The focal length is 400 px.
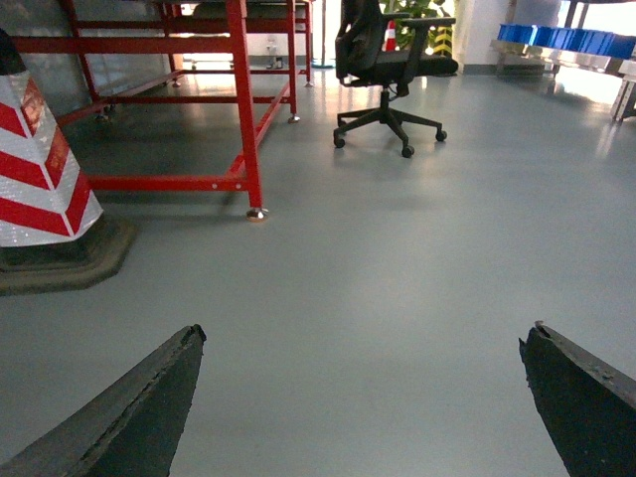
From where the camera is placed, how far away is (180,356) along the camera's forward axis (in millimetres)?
90

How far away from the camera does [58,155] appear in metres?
1.052

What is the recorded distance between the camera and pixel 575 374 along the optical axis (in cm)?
7.9

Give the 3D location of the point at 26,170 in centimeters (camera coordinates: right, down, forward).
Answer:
(-74.0, -19.3, 98.9)

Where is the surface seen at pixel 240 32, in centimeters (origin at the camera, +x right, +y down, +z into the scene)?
(-22.6, -59.3, 109.0)

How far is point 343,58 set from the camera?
1.921m

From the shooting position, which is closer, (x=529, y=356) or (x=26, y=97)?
(x=529, y=356)

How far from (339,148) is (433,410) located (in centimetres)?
155.6

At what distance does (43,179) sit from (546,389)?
120.6cm

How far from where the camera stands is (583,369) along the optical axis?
0.078 meters

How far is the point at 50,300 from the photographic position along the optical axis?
3.353ft

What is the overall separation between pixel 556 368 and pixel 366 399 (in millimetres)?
740

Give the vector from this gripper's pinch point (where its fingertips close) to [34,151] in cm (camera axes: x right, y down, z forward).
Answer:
(-72.1, -26.0, 87.6)

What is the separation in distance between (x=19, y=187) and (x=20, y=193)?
1.6cm

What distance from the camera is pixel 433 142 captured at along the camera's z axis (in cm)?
217.4

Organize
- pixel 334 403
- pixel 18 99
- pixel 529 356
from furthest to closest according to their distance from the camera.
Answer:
pixel 18 99 → pixel 334 403 → pixel 529 356

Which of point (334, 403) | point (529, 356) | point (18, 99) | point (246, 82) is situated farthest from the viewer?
point (246, 82)

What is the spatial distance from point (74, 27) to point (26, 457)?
2.965 meters

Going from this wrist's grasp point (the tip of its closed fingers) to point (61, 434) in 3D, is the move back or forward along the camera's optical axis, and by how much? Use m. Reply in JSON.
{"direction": "back", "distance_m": 0.034}

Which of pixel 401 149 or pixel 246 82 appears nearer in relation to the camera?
pixel 246 82

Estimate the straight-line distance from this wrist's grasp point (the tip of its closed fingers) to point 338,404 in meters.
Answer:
0.721

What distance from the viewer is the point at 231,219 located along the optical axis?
4.583 ft

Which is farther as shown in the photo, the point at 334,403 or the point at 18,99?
the point at 18,99

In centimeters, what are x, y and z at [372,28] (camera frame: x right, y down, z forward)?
(21.8, -98.1, 176.7)

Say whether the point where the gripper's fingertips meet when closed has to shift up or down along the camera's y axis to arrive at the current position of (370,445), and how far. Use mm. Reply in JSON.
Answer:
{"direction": "down", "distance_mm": 326}

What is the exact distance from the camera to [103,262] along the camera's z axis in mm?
1116

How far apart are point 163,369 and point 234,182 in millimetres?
1297
